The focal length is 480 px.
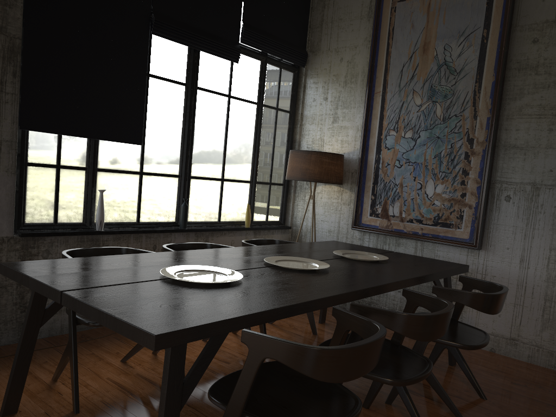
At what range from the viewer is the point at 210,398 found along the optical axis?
7.64 ft

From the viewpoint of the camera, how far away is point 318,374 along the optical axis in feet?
6.65

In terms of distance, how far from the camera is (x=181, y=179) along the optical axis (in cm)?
557

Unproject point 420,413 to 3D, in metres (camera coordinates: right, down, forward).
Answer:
(1.09, 1.44, 3.67)

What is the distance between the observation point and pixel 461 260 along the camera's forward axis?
217 inches

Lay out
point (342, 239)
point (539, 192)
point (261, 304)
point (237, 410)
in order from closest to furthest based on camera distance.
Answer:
point (237, 410) < point (261, 304) < point (539, 192) < point (342, 239)

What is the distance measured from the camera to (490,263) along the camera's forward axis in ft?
17.4

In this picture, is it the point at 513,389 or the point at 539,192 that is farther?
the point at 539,192

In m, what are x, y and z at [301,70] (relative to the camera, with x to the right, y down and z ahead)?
(0.34, -2.20, 6.90)

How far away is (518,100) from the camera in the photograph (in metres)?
5.10

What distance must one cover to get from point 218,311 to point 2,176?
2759 mm

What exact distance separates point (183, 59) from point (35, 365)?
3.46 metres

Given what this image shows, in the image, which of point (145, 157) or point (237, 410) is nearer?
point (237, 410)

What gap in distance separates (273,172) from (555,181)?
3464 millimetres

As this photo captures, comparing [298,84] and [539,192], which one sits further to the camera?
[298,84]

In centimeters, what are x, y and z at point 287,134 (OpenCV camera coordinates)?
(14, -128, 692)

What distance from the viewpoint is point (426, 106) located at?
5.69 m

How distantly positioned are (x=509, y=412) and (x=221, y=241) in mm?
3616

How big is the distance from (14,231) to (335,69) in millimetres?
4456

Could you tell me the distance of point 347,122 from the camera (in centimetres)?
646

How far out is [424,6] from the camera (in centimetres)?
569

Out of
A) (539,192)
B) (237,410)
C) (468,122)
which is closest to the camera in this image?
(237,410)

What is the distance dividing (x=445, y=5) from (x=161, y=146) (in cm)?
362
